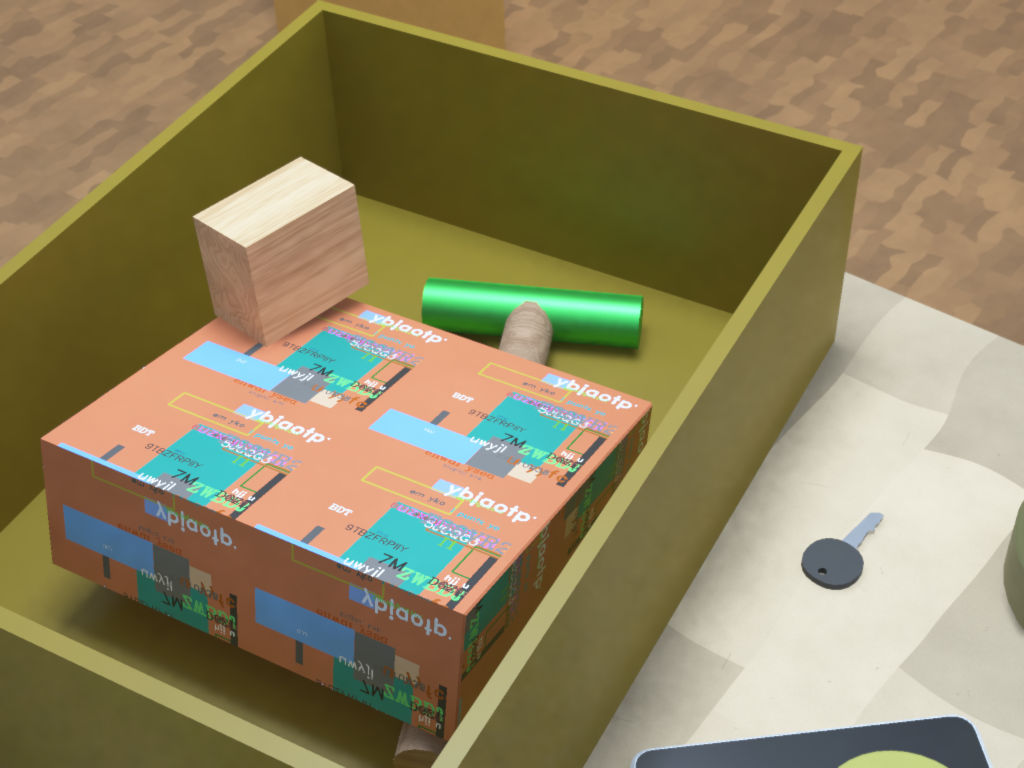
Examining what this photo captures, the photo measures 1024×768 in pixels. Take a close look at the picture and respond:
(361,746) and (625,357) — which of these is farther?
(625,357)

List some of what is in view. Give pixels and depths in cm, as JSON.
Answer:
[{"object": "key", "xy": [839, 556], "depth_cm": 72.7}]

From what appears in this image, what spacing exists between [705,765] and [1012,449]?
0.788ft

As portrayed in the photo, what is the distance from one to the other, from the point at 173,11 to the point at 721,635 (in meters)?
2.143

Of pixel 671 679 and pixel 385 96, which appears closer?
pixel 671 679

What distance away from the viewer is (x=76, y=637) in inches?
27.79

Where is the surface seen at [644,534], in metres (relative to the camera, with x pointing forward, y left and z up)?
(0.627, -0.051, -0.058)

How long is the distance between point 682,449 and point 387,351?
0.159 m

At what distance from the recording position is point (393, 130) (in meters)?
0.885

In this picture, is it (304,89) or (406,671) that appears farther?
(304,89)

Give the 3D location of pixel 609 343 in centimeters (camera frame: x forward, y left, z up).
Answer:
(82.2, -4.9, 2.0)

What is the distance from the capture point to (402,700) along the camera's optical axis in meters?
0.623

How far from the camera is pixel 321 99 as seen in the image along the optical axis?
34.73 inches

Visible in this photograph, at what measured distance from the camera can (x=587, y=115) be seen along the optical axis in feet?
2.666

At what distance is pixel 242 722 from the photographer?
531 millimetres

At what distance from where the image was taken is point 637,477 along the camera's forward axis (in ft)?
1.987

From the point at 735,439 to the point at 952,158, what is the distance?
168.6 cm

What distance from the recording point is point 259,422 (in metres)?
0.677
